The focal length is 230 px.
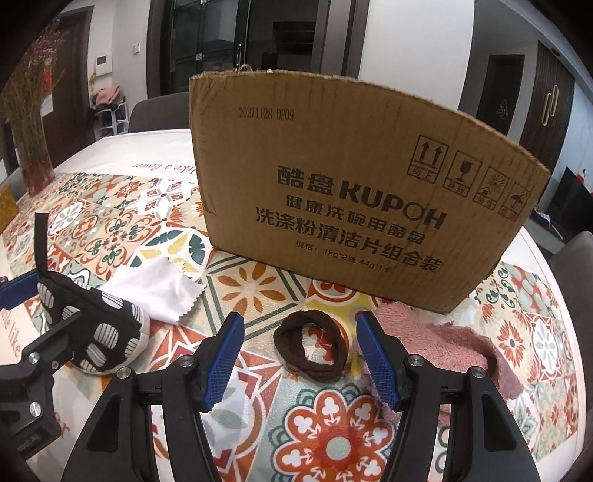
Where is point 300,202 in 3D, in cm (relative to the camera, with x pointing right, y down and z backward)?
(0.0, -3.3, -14.1)

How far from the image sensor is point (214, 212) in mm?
170

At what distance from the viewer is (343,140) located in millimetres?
105

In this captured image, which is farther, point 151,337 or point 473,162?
point 151,337

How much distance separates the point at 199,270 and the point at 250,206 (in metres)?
0.080

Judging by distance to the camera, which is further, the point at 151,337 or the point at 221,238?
the point at 221,238

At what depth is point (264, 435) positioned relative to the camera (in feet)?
0.341

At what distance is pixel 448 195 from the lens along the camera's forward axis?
10.3 centimetres

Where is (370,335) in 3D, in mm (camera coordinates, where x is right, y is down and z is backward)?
(32, 36, -97)

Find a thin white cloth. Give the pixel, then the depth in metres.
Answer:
(152,289), 0.158 metres

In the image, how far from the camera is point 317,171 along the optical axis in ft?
0.398

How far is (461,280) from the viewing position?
0.139 metres

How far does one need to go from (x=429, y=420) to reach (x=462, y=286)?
0.134 meters

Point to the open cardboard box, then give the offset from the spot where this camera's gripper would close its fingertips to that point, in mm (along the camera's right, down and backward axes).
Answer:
[351, 192], offset (28, -72, 5)

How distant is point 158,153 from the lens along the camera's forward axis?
395 mm

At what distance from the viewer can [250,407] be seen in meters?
0.116

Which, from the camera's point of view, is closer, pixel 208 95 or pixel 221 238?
pixel 208 95

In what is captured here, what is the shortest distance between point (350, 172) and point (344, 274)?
0.084 m

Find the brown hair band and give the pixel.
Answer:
(311, 345)

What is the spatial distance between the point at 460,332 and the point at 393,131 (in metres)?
0.140

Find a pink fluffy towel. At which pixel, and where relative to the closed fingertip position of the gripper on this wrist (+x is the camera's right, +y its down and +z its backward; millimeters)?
(455, 348), offset (97, 22, 18)
